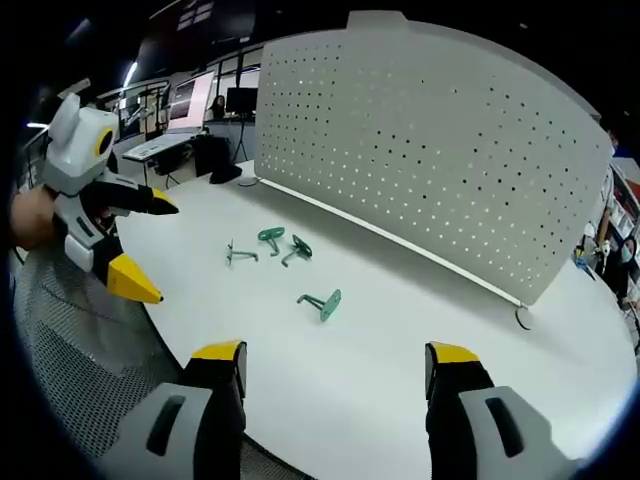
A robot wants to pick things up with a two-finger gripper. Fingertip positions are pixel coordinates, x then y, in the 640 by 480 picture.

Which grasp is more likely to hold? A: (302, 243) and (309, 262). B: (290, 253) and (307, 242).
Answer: B

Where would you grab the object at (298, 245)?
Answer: [[290, 256], [310, 242]]

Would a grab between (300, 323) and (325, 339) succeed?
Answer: No

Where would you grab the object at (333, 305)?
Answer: [[318, 302], [342, 316]]

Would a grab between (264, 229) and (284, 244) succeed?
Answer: Yes

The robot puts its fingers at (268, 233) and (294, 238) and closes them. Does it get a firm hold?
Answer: No

